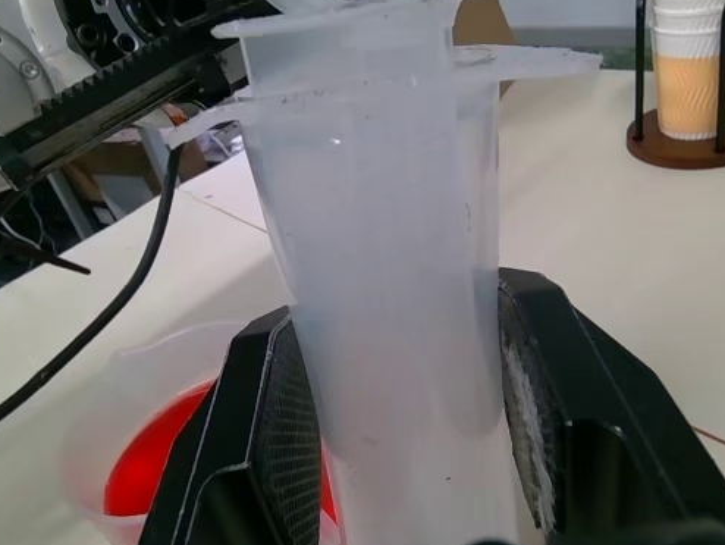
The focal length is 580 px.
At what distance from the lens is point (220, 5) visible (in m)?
0.11

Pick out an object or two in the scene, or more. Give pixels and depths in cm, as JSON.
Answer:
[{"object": "syringe", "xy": [379, 271], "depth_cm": 8.0}]

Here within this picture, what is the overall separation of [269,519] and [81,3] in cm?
12.3

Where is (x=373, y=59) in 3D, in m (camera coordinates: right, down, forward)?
(0.001, -0.027, 0.075)

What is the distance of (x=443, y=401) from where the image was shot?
3.47 inches

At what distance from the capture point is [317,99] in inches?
2.96

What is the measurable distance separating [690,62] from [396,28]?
0.43 m

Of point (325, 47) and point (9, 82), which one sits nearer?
point (325, 47)

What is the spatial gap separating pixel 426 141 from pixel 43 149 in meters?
0.07

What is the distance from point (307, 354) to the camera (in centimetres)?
8.9

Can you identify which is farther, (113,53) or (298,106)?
(113,53)

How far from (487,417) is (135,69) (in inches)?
3.53

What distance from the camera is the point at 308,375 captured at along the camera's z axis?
90 millimetres

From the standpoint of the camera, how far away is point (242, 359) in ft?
0.26

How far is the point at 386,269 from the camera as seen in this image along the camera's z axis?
0.08 m

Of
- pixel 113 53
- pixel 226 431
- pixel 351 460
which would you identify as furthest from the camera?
pixel 113 53

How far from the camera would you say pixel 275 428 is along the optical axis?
7.0cm

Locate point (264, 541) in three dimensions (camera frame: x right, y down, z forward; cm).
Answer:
(-1.1, 3.0, 6.4)
